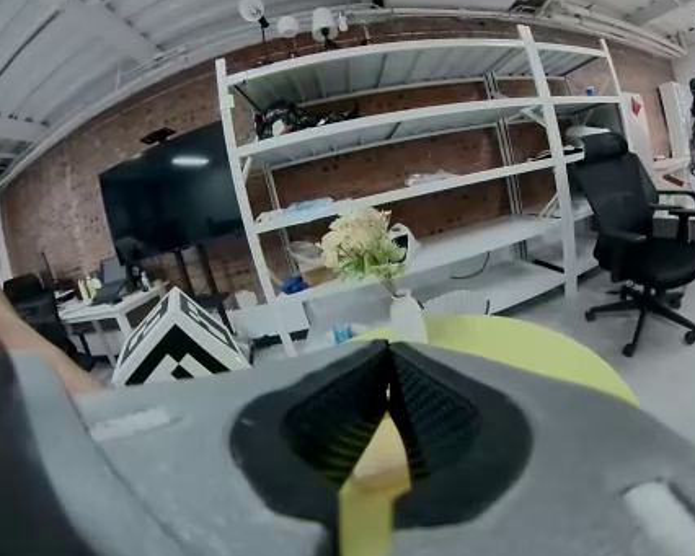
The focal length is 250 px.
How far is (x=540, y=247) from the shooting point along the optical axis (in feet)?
6.629

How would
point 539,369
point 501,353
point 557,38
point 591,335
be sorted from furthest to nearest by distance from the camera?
point 557,38 → point 591,335 → point 501,353 → point 539,369

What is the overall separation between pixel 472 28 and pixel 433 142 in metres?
1.319

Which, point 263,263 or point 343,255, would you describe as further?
point 263,263

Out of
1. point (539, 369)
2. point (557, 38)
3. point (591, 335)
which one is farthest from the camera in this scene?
point (557, 38)

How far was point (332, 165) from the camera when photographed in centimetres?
181.7

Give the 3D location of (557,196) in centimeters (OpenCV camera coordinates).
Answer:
(149.3, -52.1, 132.6)

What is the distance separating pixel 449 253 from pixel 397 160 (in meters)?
0.916

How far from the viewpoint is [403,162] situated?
1810 mm

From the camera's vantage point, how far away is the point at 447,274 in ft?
6.922

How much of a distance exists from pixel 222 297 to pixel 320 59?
1665 mm

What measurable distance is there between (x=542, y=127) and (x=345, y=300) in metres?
2.528

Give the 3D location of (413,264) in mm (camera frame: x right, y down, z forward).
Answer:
(386, -70, 1425)

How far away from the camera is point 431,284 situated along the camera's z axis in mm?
2141

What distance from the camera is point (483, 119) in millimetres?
1447

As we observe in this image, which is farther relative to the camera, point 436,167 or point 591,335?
point 436,167

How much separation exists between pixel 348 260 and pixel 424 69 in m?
1.775

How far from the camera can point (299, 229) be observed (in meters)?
1.954

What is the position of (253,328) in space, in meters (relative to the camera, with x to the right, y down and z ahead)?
(-0.839, 0.467, 2.240)

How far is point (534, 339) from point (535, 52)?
1930 millimetres

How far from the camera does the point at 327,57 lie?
102.1 cm

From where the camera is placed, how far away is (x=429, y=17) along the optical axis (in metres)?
1.377

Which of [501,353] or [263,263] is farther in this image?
[263,263]
